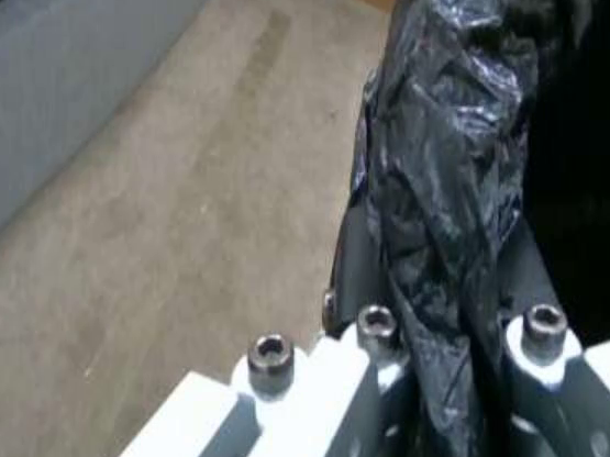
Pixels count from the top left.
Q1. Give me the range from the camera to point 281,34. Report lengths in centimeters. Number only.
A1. 107.3

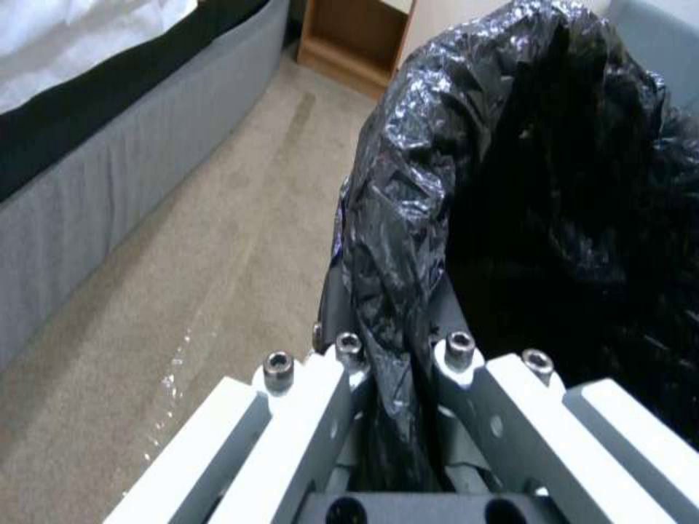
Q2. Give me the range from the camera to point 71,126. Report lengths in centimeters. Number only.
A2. 41.9

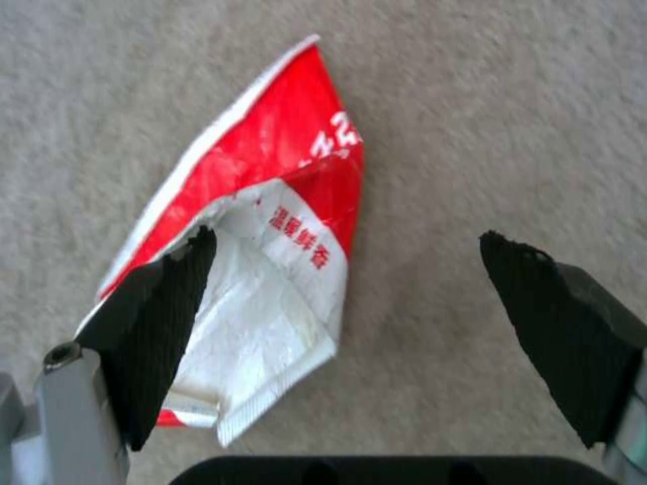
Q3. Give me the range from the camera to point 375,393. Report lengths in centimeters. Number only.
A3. 17.2

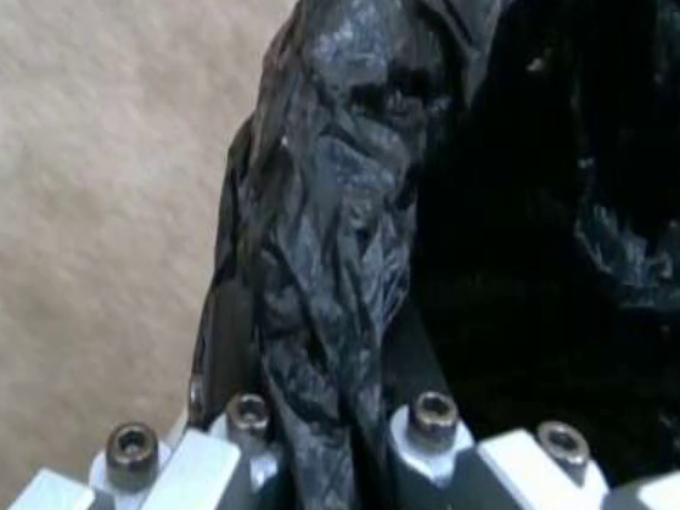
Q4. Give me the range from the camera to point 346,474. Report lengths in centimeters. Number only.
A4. 9.5

